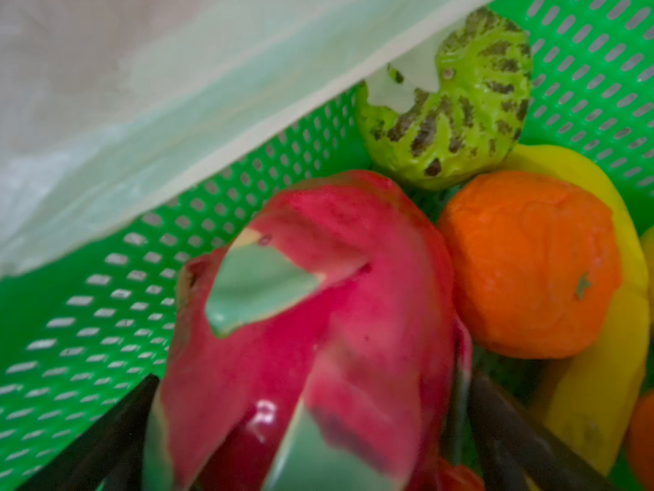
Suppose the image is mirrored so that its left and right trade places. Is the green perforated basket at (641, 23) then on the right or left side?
Left
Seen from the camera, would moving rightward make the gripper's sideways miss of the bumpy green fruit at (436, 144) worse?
No
